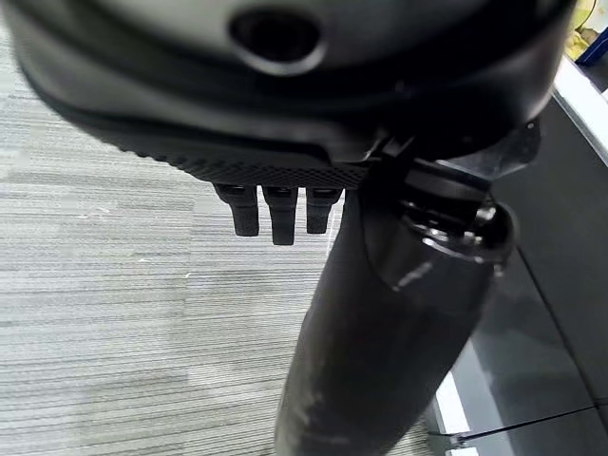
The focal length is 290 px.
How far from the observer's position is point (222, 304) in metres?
0.637

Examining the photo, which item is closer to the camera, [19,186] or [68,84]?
[68,84]

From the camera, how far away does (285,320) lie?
0.653 m

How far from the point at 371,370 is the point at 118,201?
2.626 feet

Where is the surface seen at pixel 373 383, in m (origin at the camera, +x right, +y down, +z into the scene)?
(0.015, 0.037, 0.076)

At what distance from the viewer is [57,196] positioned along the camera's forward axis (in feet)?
2.189

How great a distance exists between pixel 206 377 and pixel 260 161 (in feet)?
1.995

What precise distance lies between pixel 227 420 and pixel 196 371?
4.24 inches

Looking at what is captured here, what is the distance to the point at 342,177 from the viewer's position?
7.4 cm

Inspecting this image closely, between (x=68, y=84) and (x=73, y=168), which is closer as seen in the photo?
(x=68, y=84)

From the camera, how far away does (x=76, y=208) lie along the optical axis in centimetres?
66.4

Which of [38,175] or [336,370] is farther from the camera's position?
[38,175]

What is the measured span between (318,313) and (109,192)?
31.89 inches

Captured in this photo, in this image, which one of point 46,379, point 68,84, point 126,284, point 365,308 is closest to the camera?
point 68,84

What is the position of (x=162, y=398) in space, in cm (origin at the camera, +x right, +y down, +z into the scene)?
(-28.4, 29.1, 53.2)

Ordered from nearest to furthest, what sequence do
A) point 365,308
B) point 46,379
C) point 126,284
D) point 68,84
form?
point 68,84, point 365,308, point 46,379, point 126,284

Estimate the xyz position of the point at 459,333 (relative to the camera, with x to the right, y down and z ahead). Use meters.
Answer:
(0.033, 0.022, 0.067)

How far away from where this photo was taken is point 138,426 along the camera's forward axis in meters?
0.504

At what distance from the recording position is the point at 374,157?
0.063 meters

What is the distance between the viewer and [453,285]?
0.199ft

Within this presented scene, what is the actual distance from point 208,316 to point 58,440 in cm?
29.6

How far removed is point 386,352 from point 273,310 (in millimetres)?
613

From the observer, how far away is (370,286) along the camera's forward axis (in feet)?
0.222
